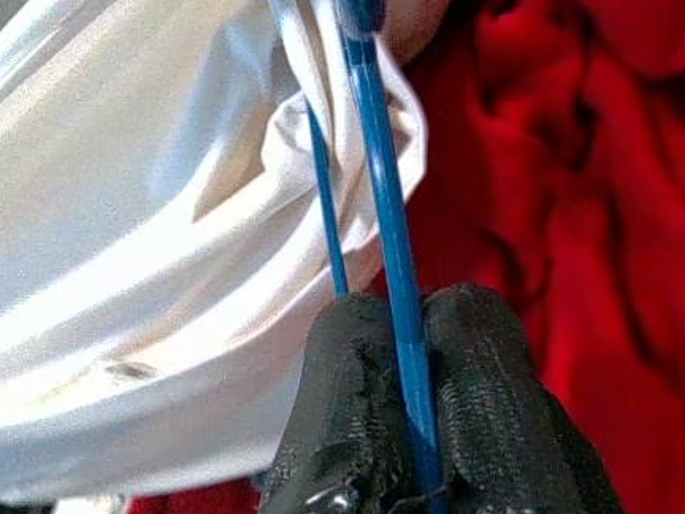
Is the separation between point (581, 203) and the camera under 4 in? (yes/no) No.
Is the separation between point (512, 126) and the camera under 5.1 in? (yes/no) No.
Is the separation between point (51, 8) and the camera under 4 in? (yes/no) No.
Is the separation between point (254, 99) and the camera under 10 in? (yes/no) Yes.
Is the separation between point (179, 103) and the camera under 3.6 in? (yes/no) No.
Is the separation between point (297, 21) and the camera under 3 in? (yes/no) No.
